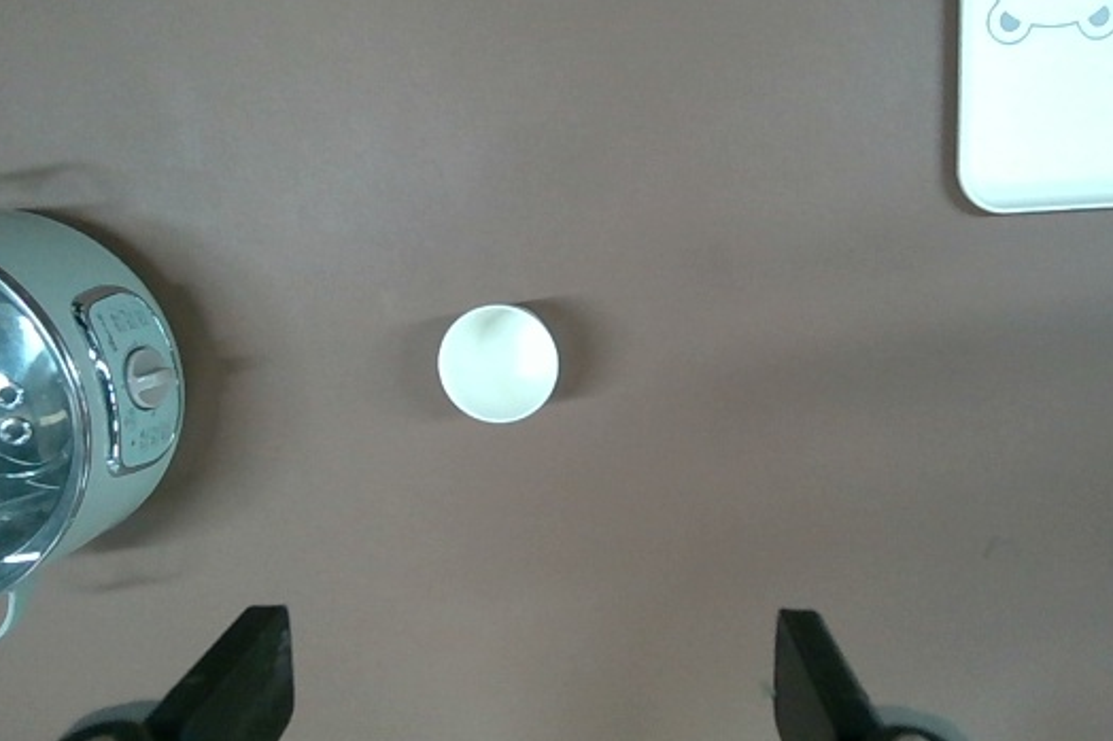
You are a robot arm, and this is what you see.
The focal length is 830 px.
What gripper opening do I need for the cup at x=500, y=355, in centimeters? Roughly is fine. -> Something like 8 centimeters.
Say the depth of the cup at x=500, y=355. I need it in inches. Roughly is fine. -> Depth: 23 inches.
